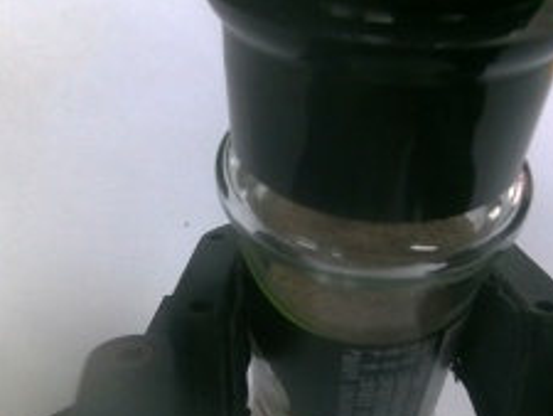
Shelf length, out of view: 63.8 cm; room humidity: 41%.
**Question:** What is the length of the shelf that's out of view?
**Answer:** 63.8 cm

**Question:** Would you say the surface at <25, 316> or the jar at <360, 308> is farther from the camera? Answer in JSON.
**Answer:** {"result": "surface at <25, 316>"}

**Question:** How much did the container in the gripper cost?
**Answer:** Can't tell from the photo.

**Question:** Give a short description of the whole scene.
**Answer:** A clear container with a black top and a dark label is held between two black gripper fingers. Brownish contents are visible through its clear wall. The background is a plain, pale surface.

**Question:** How much depth separates the surface at <505, 409> from the surface at <124, 25> (metres)? Answer in JSON.
**Answer:** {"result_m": 0.217}

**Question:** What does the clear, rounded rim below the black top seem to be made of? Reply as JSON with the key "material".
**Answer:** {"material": "glass"}

**Question:** Tell me the distance between the surface at <124, 25> and the jar at <360, 308>. (in metres) Answer in JSON.
**Answer:** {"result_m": 0.268}

